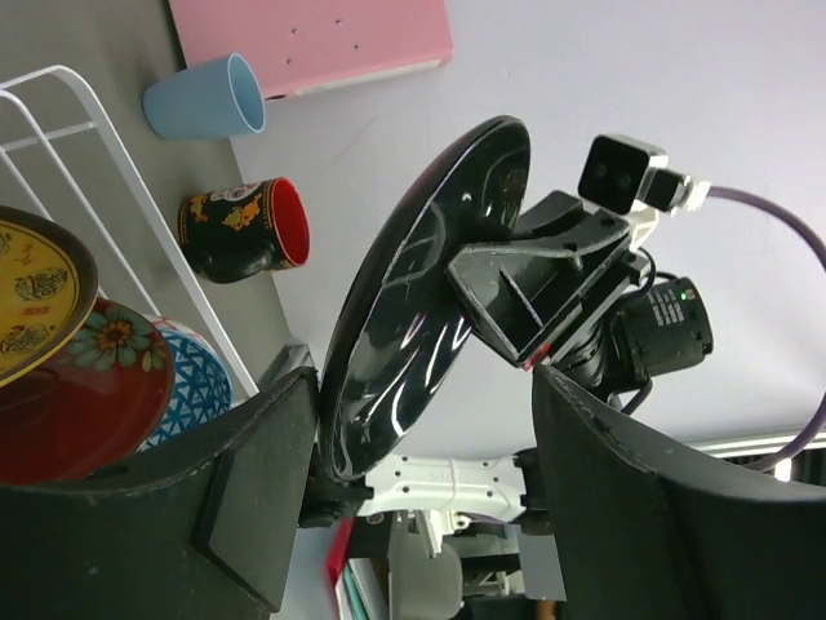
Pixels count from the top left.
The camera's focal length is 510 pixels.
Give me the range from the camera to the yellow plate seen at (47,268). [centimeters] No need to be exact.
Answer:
Measured from the camera, the yellow plate seen at (47,268) is 25 cm away.
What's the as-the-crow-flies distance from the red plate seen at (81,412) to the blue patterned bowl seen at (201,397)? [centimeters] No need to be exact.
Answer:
The actual distance between the red plate seen at (81,412) and the blue patterned bowl seen at (201,397) is close to 9 cm.
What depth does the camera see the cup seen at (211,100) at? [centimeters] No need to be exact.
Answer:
The depth of the cup seen at (211,100) is 50 cm.
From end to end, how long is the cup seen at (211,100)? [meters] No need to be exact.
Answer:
At full length, the cup seen at (211,100) measures close to 0.12 m.
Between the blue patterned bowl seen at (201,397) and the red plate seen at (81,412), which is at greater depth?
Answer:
Out of the blue patterned bowl seen at (201,397) and the red plate seen at (81,412), the one further from the camera is the blue patterned bowl.
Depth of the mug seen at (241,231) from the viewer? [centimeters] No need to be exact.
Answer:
Measured from the camera, the mug seen at (241,231) is 53 cm away.
